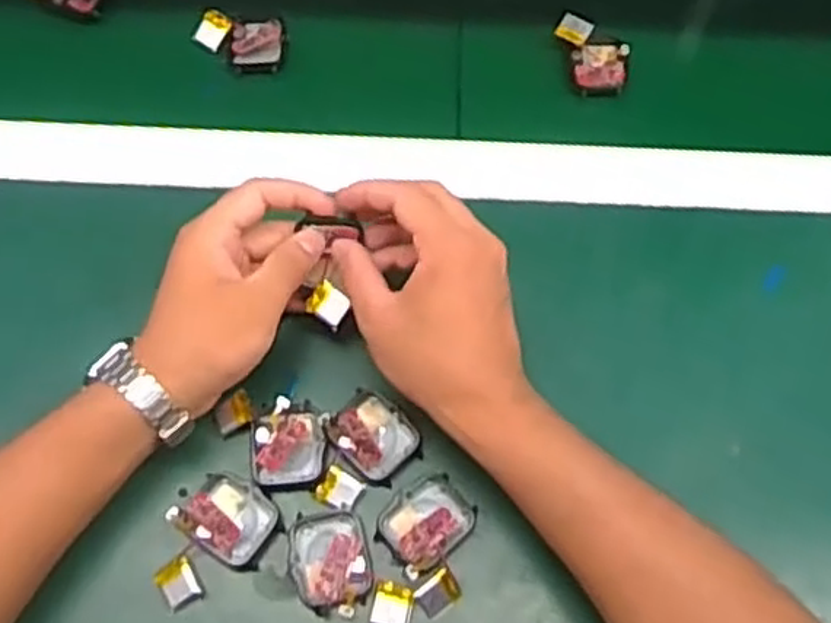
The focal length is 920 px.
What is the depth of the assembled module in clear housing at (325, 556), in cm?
45.8
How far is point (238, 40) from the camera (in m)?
0.590
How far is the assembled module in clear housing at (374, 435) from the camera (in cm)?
48.4
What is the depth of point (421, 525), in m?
0.461
